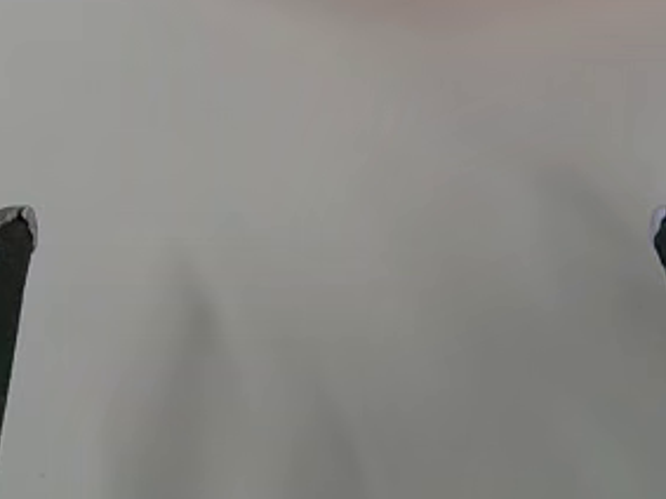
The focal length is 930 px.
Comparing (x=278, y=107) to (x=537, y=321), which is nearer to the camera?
(x=537, y=321)

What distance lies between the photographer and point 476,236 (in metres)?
0.160

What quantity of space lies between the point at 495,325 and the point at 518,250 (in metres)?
0.014

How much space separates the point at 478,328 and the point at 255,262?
0.140 ft

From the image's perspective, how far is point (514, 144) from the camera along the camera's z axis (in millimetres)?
168

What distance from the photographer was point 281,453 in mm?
151

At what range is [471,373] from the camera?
148 millimetres

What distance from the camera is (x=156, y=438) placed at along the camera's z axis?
15.7 centimetres

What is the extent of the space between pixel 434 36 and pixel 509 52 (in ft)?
0.052

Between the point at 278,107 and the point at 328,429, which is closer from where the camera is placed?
the point at 328,429

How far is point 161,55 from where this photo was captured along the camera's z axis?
0.663ft

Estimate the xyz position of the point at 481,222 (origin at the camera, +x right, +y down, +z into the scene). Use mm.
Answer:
(25, -5, 162)

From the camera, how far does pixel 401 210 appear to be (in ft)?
0.547

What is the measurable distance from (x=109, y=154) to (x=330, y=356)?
6.9cm

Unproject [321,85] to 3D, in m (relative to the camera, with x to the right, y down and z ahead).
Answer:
(-0.003, -0.033, 0.187)

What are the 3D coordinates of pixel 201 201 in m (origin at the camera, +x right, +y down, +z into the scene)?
(-0.026, -0.009, 0.179)

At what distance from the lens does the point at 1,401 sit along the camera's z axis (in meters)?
0.091

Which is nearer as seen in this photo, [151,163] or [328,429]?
[328,429]

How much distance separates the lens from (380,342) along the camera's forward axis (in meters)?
0.155

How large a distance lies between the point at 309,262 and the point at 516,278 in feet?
0.119
